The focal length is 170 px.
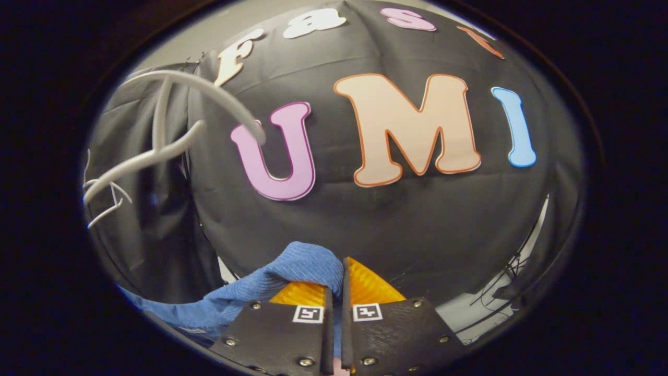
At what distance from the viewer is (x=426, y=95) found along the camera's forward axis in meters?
0.288

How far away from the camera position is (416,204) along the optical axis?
381 millimetres

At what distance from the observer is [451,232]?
0.374m

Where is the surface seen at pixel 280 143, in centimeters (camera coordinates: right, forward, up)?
(-15.0, 42.4, 15.1)

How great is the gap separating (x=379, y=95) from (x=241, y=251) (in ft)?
2.607

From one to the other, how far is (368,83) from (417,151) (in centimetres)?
21.6

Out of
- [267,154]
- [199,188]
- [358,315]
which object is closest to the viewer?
[358,315]

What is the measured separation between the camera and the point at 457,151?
31.3cm

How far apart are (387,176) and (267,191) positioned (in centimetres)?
35.3

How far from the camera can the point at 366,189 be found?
0.402 meters

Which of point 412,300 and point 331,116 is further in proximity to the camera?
point 331,116

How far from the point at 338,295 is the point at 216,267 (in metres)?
0.946

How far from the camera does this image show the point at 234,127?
1.477 feet

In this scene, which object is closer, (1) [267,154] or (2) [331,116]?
(2) [331,116]

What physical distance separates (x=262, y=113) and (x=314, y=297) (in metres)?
0.512

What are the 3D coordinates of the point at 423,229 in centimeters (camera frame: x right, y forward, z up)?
(23.8, 39.5, -11.4)

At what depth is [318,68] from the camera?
0.333 metres

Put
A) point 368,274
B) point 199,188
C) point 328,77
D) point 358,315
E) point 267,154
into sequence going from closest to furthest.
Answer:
point 358,315
point 368,274
point 328,77
point 267,154
point 199,188

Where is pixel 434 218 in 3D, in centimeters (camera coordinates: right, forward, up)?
(26.3, 37.7, -7.7)

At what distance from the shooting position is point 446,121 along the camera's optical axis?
296mm

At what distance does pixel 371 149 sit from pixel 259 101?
37.6 cm

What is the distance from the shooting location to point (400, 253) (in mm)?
433
